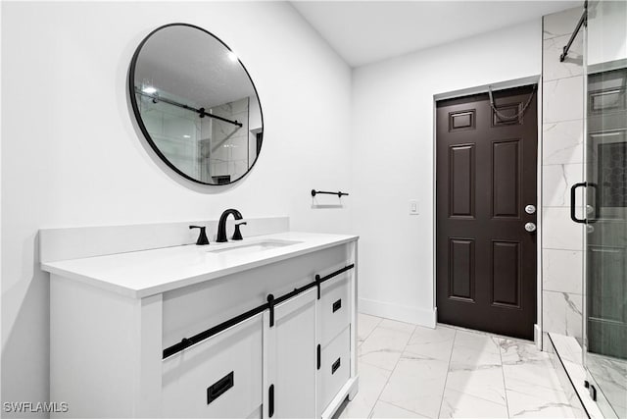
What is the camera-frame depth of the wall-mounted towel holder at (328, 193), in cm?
237.1
